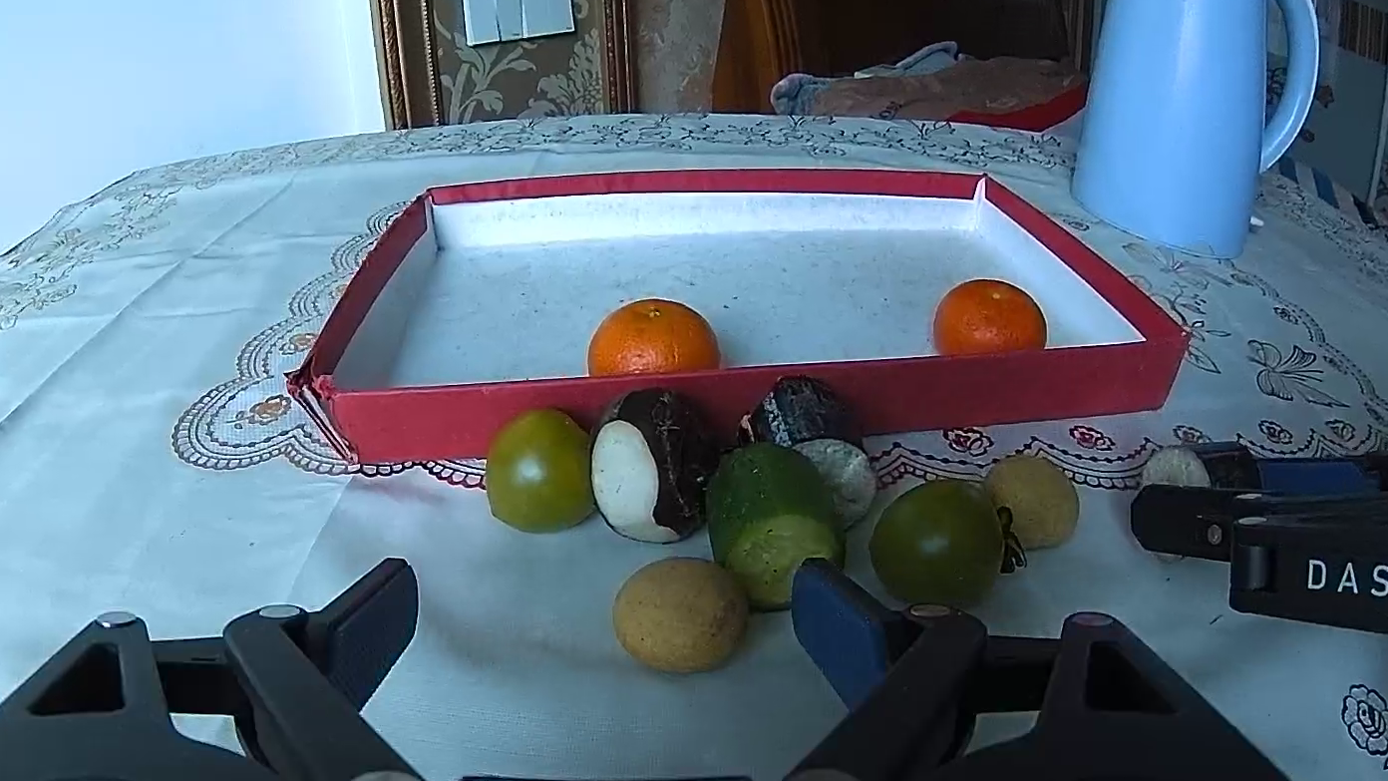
How far away does the blue kettle sit from the point where this was shot, in meters? Approximately 0.349 m
In the real world, how wide is the tan round fruit, in meters? Approximately 0.032 m
which one is more distant the tan round fruit or the red tray The red tray
